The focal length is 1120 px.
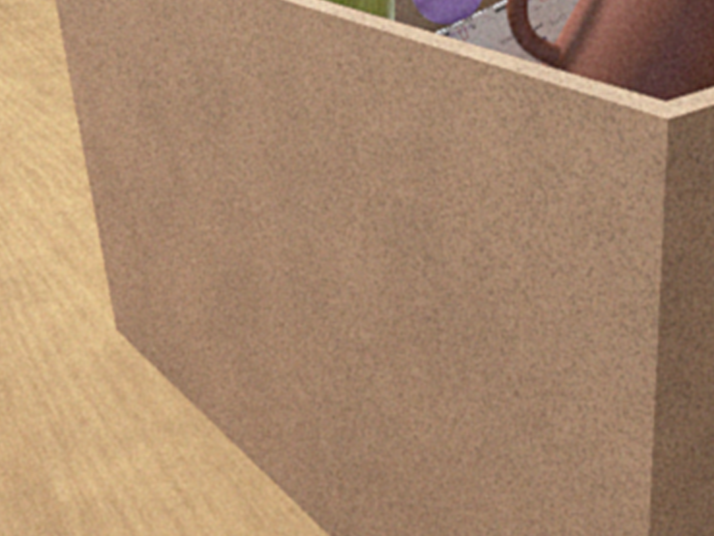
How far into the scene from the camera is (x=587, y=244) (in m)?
0.268

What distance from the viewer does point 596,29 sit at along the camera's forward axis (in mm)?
494

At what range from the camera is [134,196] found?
544 mm

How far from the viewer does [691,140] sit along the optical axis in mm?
240

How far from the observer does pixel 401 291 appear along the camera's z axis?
1.155 feet

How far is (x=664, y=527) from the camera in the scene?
0.284m

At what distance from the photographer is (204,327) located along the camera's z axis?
1.692 ft
